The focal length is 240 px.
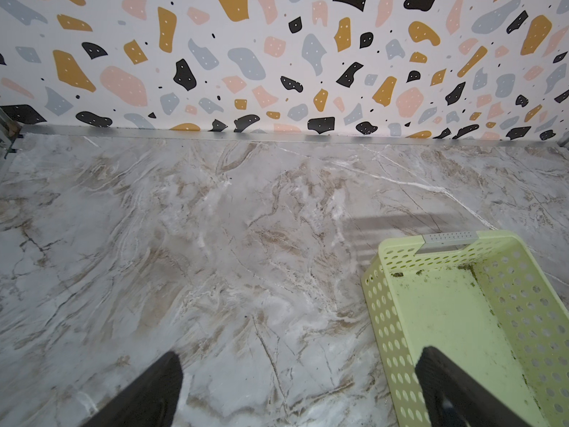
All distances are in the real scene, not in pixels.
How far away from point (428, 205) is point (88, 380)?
0.51 meters

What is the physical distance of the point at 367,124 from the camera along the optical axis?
504mm

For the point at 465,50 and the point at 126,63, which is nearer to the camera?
the point at 126,63

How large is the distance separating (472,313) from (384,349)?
0.518ft

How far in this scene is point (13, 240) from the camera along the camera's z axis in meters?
0.32

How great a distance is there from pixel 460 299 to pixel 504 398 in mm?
114

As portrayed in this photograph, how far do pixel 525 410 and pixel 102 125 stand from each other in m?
0.73

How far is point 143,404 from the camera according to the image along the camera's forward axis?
0.07 meters

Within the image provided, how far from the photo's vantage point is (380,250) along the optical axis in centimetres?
27.1

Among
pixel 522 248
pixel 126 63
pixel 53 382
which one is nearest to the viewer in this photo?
pixel 53 382

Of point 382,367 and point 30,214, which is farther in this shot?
point 30,214

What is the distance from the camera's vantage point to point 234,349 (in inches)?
10.95

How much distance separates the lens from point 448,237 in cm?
29.0

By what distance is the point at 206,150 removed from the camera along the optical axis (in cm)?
42.7

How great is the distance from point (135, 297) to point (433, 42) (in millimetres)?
555

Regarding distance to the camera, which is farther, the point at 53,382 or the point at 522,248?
the point at 522,248

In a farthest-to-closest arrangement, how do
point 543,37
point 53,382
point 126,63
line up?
1. point 543,37
2. point 126,63
3. point 53,382

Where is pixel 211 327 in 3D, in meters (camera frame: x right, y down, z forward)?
(-0.086, 0.126, 0.288)

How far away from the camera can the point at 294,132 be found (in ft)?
1.63

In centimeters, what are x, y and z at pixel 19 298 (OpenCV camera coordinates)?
(-29.4, 8.9, 28.5)

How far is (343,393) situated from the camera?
0.26m

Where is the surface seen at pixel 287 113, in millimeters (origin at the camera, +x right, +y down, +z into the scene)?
(7, -174, 465)

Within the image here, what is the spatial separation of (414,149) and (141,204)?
0.50m
